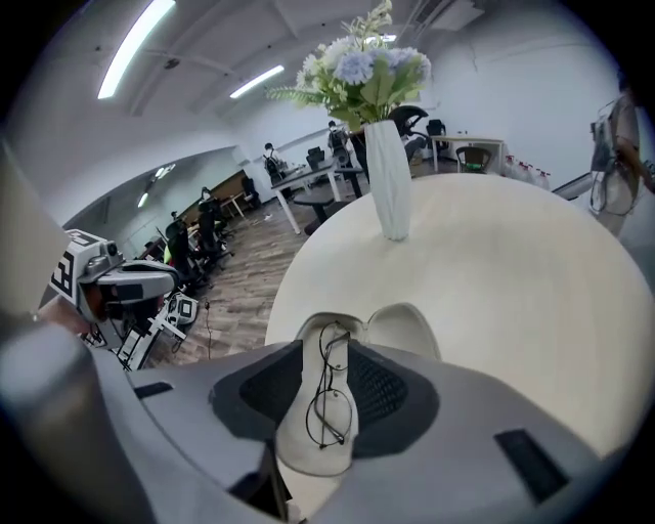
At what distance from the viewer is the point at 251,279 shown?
5.549 ft

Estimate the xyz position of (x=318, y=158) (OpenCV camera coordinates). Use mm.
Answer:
(-203, -2553, 3267)

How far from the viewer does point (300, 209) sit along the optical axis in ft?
10.033

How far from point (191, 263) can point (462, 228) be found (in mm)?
2489

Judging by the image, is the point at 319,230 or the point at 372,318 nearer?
the point at 372,318

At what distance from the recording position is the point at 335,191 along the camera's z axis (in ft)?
5.632

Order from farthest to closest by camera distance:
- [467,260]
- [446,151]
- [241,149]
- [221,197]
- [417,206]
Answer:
[221,197] > [241,149] > [446,151] > [417,206] > [467,260]

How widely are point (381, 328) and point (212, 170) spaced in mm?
6075

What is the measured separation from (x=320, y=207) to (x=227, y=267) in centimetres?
202.1

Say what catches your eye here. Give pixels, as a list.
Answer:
- open glasses case (299, 449)

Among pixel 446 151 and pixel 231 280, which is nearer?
pixel 231 280

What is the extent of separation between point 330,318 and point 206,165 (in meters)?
6.140

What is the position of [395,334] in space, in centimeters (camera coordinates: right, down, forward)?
(7.2, 7.3, 14.7)

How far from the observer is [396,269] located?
0.239 meters

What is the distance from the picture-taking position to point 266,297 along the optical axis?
1.389 metres

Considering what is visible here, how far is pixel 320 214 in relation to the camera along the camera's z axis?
856 mm

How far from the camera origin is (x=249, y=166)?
388.9 centimetres

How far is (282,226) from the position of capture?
103.03 inches
